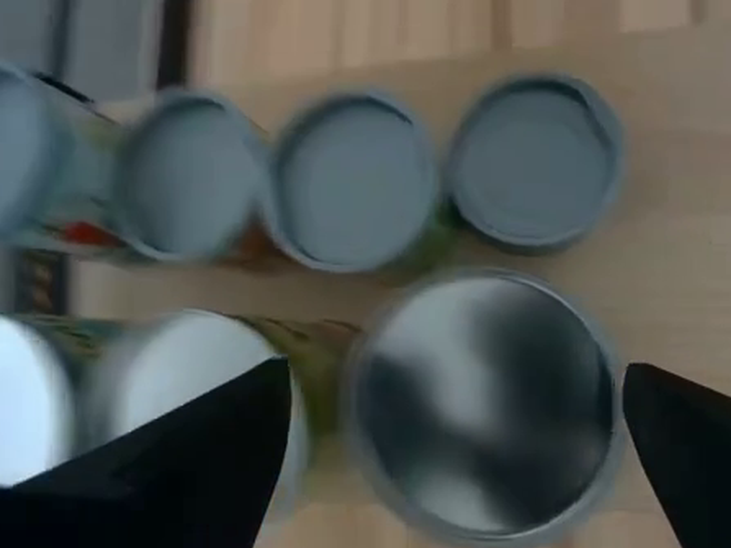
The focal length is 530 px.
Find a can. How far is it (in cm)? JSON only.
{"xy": [13, 141], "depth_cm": 18.5}
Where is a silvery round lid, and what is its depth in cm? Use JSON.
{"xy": [350, 206], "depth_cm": 18.2}
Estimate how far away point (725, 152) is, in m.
0.212
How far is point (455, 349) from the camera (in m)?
0.130
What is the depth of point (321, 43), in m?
0.295
